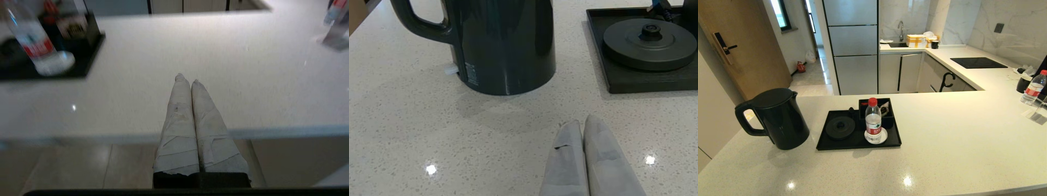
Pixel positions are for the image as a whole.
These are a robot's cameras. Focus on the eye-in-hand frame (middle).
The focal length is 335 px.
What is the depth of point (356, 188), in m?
0.346
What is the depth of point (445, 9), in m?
0.396
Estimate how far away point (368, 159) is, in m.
0.375
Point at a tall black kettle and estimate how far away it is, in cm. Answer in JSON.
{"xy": [502, 21], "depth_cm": 38.8}
